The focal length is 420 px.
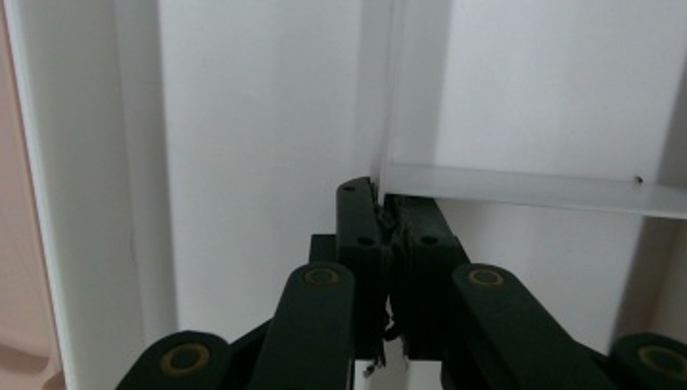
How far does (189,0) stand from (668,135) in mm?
121

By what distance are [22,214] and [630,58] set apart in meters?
0.185

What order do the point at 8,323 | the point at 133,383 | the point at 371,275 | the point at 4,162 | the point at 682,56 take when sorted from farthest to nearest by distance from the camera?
1. the point at 8,323
2. the point at 4,162
3. the point at 682,56
4. the point at 371,275
5. the point at 133,383

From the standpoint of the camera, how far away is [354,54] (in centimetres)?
10.3

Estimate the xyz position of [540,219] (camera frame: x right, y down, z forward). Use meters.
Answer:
(0.051, 0.007, 0.108)

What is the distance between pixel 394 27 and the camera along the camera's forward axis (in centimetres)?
9.8

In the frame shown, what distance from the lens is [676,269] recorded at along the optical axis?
105mm

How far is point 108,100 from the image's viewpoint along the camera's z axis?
109 millimetres

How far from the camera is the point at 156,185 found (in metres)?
0.121

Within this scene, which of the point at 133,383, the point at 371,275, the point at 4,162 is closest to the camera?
the point at 133,383

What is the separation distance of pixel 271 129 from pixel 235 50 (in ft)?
0.072

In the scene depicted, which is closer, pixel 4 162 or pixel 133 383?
pixel 133 383

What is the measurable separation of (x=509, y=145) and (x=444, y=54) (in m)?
0.028

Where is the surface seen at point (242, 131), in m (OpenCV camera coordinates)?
(-0.027, -0.017, 0.113)

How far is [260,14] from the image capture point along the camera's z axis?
0.339 feet

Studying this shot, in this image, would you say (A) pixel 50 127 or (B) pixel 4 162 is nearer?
(A) pixel 50 127

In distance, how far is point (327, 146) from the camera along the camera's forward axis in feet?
0.365

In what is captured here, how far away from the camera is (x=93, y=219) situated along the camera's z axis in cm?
11.0

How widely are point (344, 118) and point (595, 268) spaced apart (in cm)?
7.7

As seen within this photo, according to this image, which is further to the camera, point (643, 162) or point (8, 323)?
point (8, 323)

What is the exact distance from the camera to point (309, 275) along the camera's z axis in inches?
2.70

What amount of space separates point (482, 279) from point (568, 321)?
67 millimetres

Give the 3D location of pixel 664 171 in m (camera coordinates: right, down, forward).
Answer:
(0.078, -0.006, 0.099)
